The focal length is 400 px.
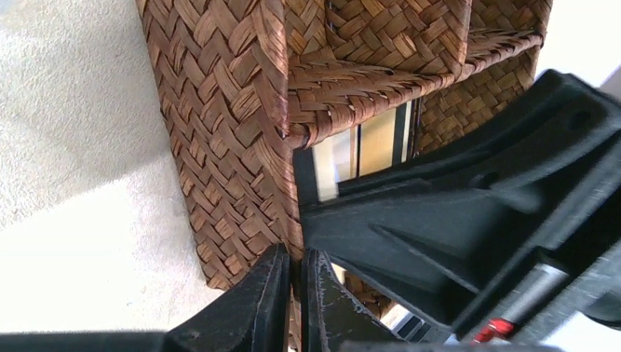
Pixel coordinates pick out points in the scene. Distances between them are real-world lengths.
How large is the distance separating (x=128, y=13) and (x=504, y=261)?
0.16 m

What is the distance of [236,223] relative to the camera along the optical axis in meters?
0.15

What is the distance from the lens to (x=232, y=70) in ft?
0.38

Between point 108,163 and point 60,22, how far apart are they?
0.168ft

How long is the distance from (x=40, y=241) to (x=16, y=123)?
0.147ft

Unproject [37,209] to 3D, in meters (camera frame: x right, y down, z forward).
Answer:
(-0.098, 0.012, 0.145)

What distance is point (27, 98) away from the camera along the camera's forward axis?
0.13 metres

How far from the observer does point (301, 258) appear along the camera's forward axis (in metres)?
0.13

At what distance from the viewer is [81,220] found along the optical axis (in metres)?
0.16

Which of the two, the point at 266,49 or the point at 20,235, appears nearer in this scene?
the point at 266,49

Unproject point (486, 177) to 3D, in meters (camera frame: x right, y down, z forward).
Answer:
(0.061, 0.001, 0.138)

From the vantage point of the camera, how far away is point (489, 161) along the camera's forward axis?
0.14m

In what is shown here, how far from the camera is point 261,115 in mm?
113

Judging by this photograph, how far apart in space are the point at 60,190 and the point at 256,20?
10.1cm

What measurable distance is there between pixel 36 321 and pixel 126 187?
6.2 centimetres

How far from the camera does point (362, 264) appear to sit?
0.17 metres

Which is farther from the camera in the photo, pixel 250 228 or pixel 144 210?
pixel 144 210

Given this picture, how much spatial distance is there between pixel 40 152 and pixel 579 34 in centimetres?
51.9

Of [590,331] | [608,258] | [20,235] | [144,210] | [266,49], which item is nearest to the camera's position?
[266,49]

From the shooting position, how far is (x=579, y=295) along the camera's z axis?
131mm

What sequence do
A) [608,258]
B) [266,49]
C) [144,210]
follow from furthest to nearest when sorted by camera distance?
[144,210]
[608,258]
[266,49]

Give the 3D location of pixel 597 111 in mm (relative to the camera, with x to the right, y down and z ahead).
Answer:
(89, -20, 122)

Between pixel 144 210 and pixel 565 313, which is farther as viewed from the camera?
pixel 144 210
